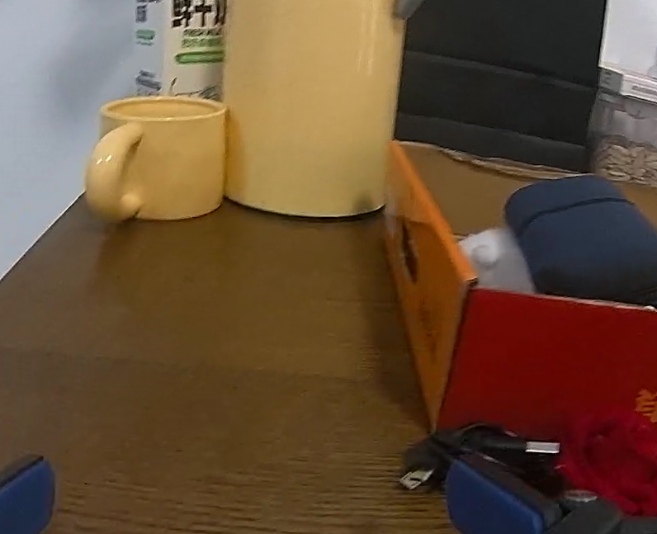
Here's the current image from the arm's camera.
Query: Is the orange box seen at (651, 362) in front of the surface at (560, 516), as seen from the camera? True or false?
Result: false
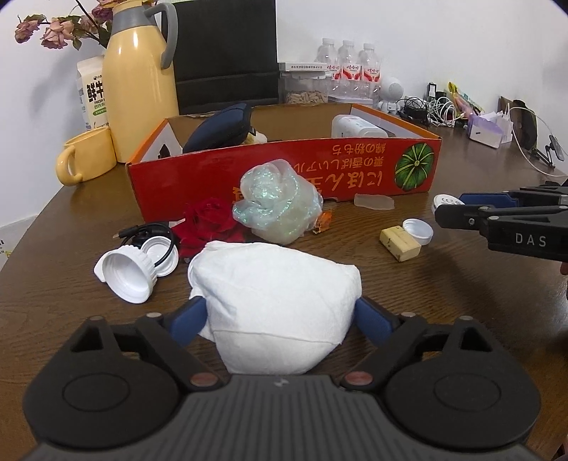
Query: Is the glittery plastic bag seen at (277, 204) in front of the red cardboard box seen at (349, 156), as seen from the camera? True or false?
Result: true
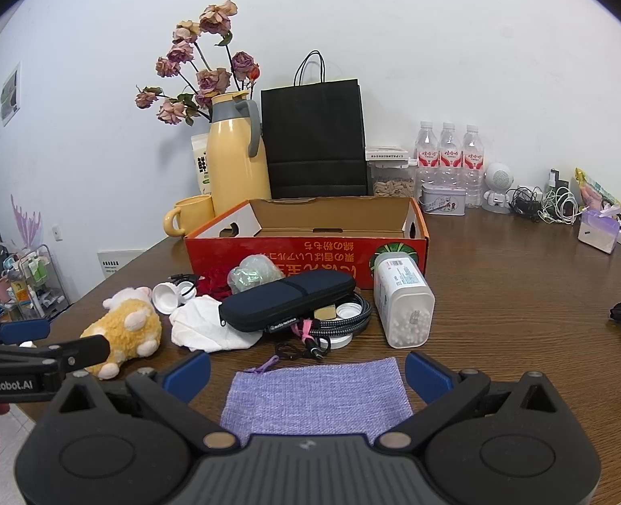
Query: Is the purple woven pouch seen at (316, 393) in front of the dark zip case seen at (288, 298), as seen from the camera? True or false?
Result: true
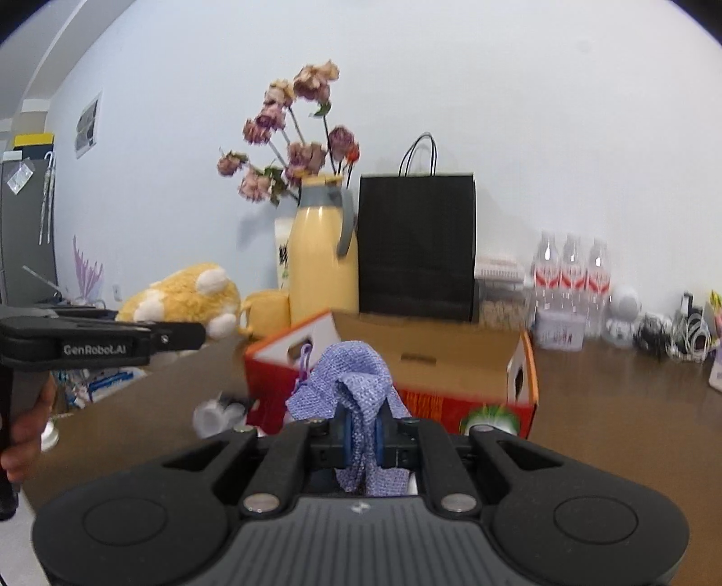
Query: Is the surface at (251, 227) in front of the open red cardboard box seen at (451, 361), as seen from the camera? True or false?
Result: false
